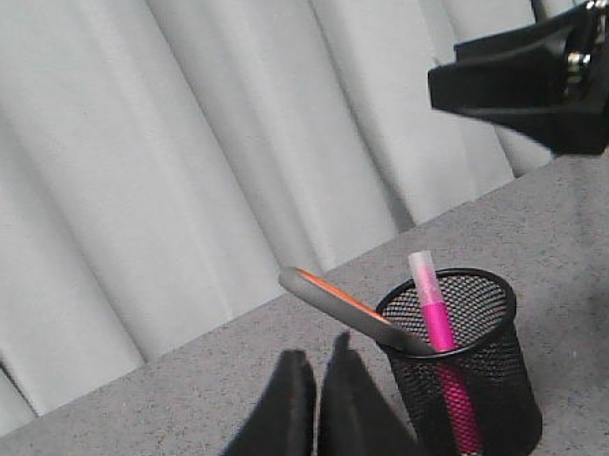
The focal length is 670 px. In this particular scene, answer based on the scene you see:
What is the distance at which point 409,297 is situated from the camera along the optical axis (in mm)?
446

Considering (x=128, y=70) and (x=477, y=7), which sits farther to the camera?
(x=477, y=7)

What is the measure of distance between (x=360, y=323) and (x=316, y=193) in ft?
1.066

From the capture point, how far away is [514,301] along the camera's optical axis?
0.393 meters

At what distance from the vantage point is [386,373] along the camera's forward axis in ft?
1.729

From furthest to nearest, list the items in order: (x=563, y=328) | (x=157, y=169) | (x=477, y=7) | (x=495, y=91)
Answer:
(x=477, y=7)
(x=157, y=169)
(x=563, y=328)
(x=495, y=91)

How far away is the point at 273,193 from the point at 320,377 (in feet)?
0.707

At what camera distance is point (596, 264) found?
0.557 m

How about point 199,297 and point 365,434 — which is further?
point 199,297

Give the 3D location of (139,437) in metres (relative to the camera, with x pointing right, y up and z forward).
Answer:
(-0.135, -0.172, 0.563)

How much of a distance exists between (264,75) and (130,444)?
33.5cm

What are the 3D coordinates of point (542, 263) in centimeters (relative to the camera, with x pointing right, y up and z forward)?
(20.8, -3.1, 58.4)

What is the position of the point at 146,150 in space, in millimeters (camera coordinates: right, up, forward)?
(-140, 69, 597)

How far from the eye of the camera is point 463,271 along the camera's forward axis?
0.438 metres

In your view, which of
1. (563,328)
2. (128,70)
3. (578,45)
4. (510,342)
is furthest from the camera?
(128,70)

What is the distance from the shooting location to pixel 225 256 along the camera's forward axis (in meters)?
0.649

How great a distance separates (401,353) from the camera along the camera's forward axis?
1.270 ft

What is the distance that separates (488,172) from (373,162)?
0.422 feet

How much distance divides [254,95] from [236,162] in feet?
0.232

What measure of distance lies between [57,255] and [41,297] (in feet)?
0.130

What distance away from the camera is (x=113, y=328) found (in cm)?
64.6

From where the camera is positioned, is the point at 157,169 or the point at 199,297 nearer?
the point at 157,169

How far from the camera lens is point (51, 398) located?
25.11 inches
